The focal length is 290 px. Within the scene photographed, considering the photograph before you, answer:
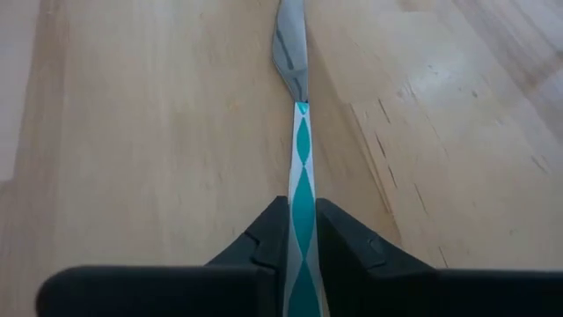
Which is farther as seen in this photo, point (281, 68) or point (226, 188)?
point (281, 68)

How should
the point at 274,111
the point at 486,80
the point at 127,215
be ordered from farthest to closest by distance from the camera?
1. the point at 486,80
2. the point at 274,111
3. the point at 127,215

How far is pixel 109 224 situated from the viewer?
0.283 ft

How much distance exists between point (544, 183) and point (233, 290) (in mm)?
146

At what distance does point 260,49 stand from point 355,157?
64 mm

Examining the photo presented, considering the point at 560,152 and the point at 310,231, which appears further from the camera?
the point at 560,152

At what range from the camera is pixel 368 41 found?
14.1cm

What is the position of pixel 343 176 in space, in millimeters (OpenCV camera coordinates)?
(23, 6, 104)

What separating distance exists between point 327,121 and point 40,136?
0.339ft

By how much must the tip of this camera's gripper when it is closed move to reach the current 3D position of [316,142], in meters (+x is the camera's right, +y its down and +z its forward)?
(0.004, -0.026, 0.000)

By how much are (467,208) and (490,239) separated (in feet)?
0.04

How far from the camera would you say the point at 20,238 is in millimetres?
84

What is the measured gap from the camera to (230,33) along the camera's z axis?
0.420ft

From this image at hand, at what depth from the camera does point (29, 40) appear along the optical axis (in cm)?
11.3

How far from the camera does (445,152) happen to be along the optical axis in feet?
0.39

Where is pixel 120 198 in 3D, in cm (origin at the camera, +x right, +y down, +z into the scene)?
(-5.0, 1.2, 9.0)

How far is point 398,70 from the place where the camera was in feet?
0.45

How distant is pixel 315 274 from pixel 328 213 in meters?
0.02

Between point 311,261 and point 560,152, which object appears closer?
point 311,261

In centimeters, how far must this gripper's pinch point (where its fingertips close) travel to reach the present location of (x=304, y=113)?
3.8

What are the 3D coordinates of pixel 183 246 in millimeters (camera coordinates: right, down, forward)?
(-29, 26, 87)

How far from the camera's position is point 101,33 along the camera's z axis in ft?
0.39

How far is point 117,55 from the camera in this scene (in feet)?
0.38

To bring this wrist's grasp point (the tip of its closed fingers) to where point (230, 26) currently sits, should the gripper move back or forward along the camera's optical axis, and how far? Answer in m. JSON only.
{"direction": "forward", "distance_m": 0.021}

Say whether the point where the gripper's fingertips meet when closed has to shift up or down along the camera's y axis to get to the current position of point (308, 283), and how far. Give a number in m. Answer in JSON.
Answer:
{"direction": "down", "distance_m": 0.019}

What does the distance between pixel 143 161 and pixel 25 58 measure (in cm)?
6.7

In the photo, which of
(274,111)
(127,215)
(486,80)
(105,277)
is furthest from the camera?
(486,80)
